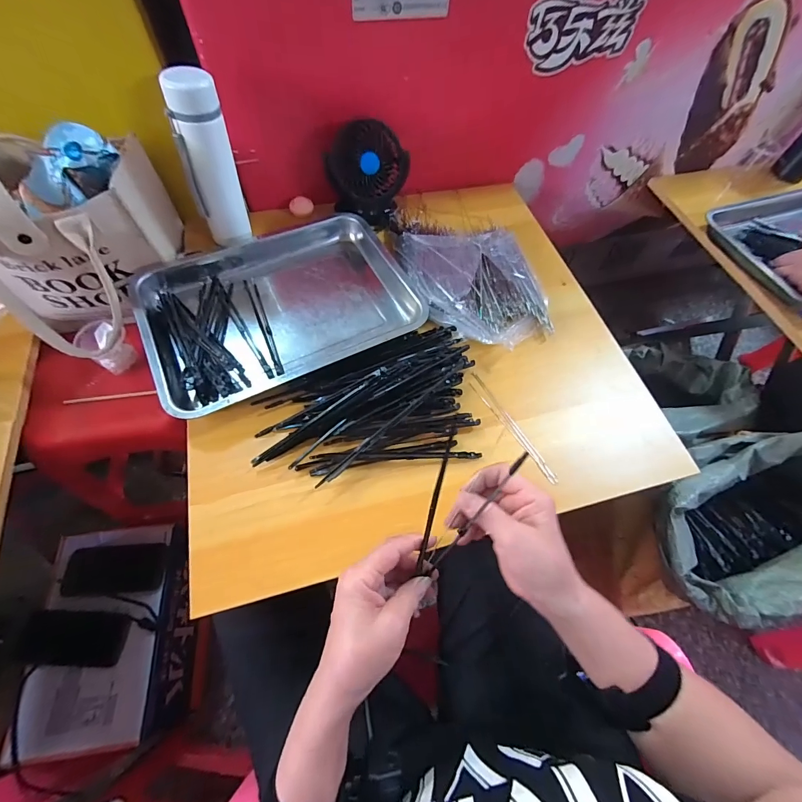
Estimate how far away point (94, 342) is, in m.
0.535
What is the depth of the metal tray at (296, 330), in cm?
53.5
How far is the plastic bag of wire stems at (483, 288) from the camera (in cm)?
58.2
